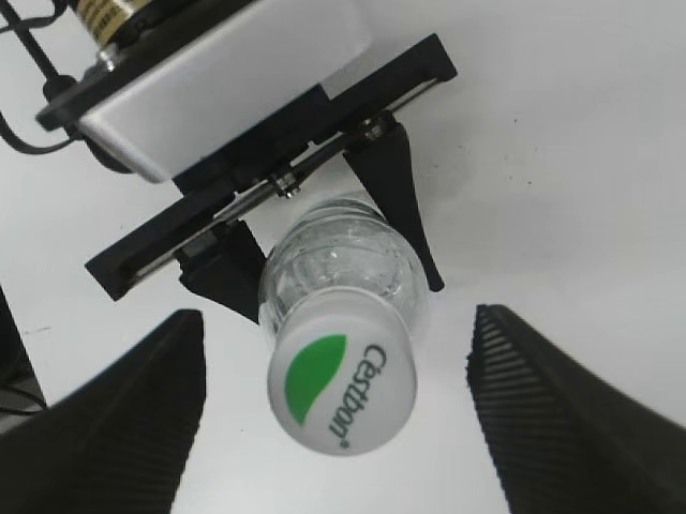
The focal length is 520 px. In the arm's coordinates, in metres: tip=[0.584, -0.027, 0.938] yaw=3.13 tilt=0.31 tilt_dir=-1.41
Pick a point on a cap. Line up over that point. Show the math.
Cap: pixel (342, 386)
Going straight down, the gripper lands at: (340, 347)
Gap right in the image: about 0.001 m
Gap up in the image: about -0.003 m
Image right, in the arm's axes = (cos(yaw), sin(yaw)) = (cos(3.13), sin(3.13)) = (-1.000, 0.012)
Image up, in the arm's axes = (-sin(yaw), cos(yaw)) = (-0.012, -1.000)
Move = gap right * image right + gap up * image up = 0.001 * (-1.000, 0.012) + (-0.003) * (-0.012, -1.000) = (-0.001, 0.003) m
Target = tip + move = (0.584, -0.027) + (-0.001, 0.003) = (0.583, -0.024) m
Length of the move = sqrt((-0.001)^2 + 0.003^2) = 0.003 m
Lined up already (within 0.02 m)? 0.003 < 0.02, so yes
